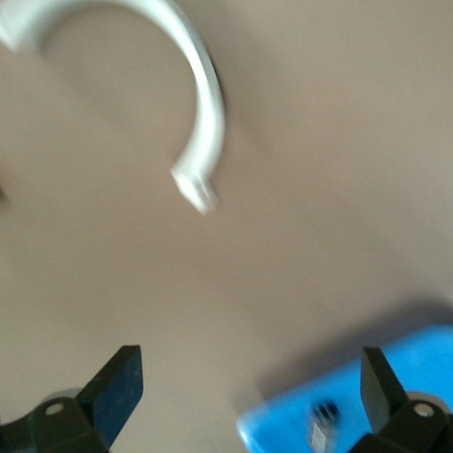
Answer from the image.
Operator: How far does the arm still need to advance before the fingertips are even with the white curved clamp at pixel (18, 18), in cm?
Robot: 10.3 cm
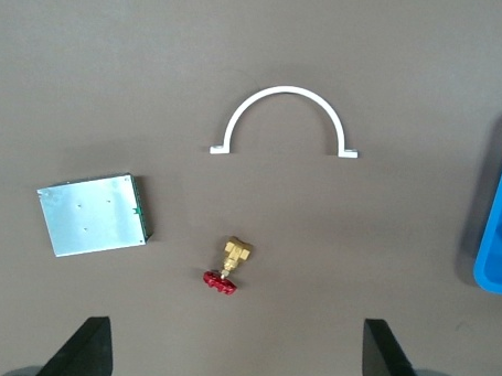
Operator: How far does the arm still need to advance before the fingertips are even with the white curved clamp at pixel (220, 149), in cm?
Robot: 41.7 cm
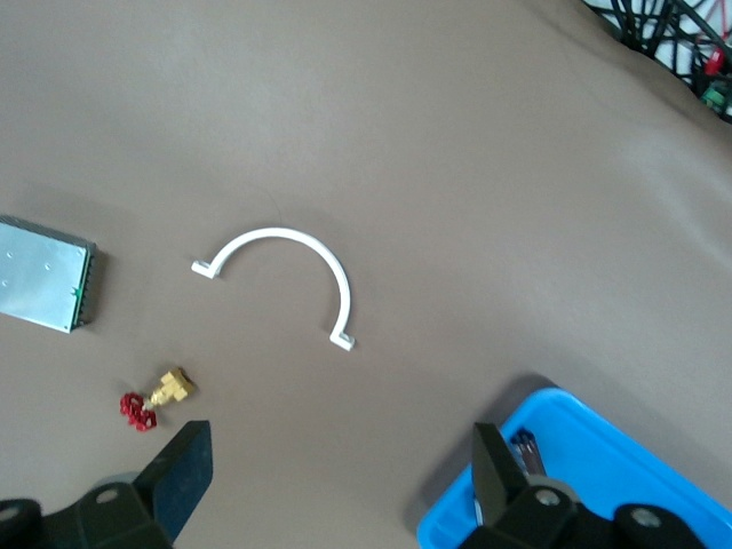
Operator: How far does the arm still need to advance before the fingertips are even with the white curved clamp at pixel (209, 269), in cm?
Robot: 32.8 cm
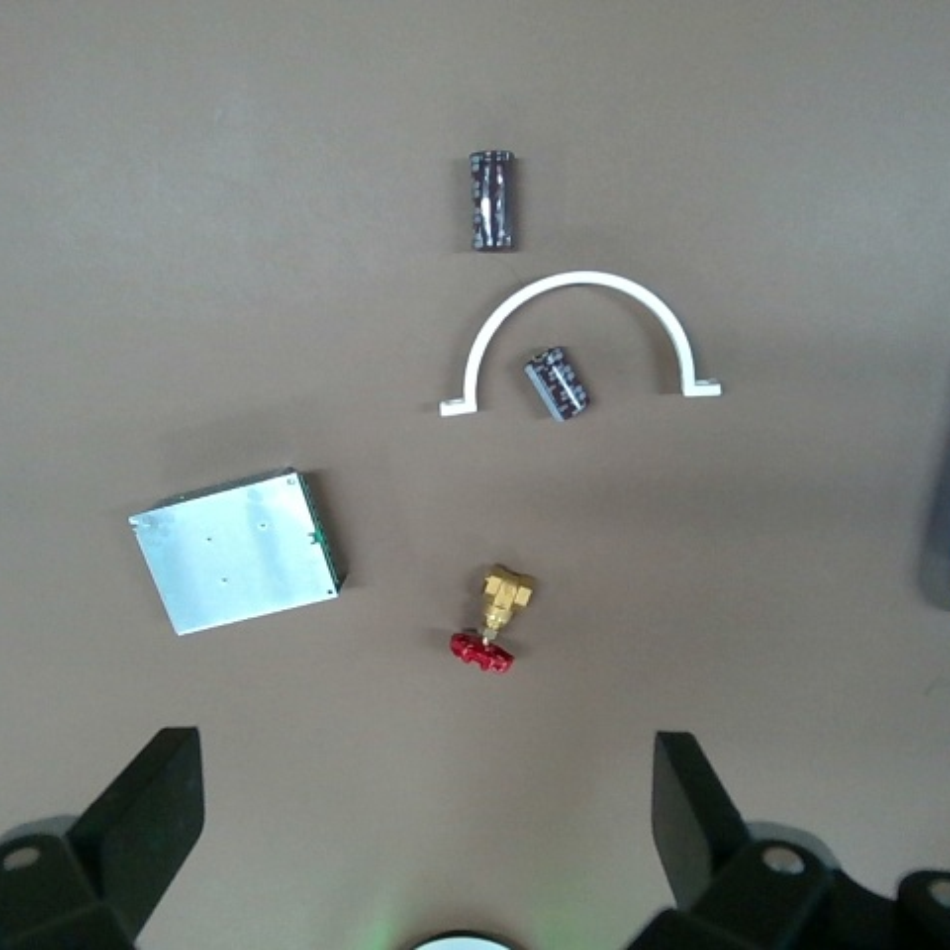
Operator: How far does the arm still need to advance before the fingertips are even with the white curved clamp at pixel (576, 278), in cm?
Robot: 37.4 cm
